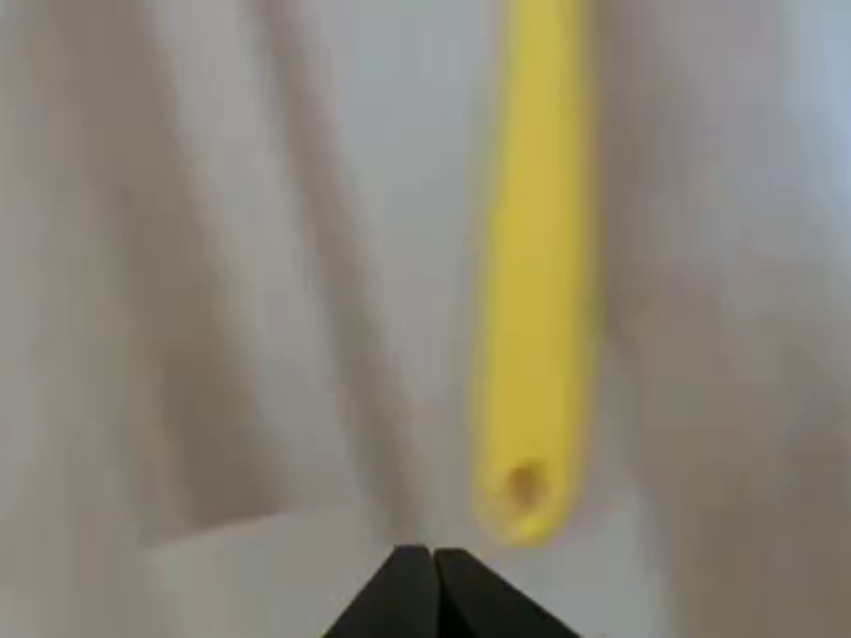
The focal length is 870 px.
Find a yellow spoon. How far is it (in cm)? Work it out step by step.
Location: (538, 301)
Opposite edges: (488, 244), (591, 251)
Apparent size = √((591 − 488)² + (251 − 244)²) = 103 px
Real size ≈ 1.7 cm
Depth = focal length × real size / apparent size = 870 × 1.7 / 103 = 14.4 cm
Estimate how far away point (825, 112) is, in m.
0.14
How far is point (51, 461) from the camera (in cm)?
16.4
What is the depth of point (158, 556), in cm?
16.2
